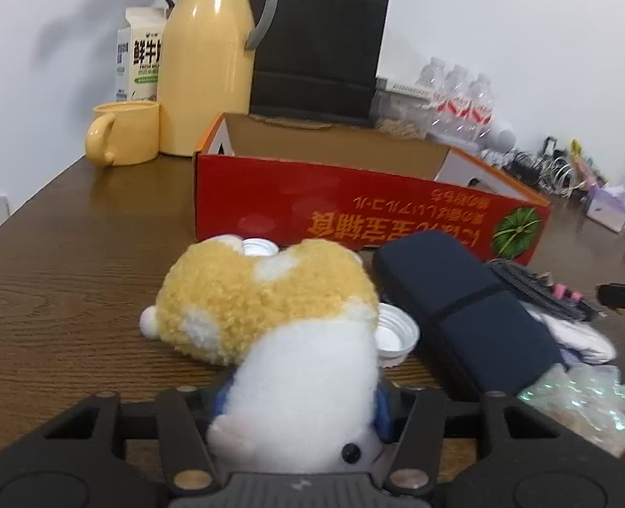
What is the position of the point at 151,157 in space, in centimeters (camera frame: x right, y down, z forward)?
(-21.7, -13.4, 45.7)

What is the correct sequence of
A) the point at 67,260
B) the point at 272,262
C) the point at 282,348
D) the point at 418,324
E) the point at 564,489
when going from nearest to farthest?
the point at 564,489 < the point at 282,348 < the point at 272,262 < the point at 418,324 < the point at 67,260

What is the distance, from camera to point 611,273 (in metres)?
0.40

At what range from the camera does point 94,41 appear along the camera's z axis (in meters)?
0.57

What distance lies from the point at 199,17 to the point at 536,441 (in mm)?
526

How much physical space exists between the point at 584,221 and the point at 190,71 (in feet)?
2.51

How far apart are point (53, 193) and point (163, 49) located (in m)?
0.25

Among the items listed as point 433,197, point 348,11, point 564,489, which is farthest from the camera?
point 348,11

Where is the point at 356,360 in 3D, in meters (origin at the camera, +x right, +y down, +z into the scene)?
(0.014, 0.034, 0.114)

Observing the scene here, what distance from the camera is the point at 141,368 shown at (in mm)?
162

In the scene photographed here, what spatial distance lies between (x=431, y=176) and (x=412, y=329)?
0.38 meters

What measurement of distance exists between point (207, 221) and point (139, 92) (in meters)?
0.38

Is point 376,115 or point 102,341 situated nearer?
point 102,341

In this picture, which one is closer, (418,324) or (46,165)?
(418,324)

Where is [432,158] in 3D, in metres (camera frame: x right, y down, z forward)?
(0.172, -0.139, 0.504)

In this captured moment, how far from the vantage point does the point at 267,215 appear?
0.27 m

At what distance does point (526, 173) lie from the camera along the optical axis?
78.2 centimetres

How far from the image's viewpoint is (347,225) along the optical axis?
0.28 metres

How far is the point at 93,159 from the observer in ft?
1.24

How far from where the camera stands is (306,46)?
0.57 m

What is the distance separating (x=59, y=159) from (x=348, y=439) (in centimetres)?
85.7

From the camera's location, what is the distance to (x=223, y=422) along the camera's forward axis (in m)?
0.09
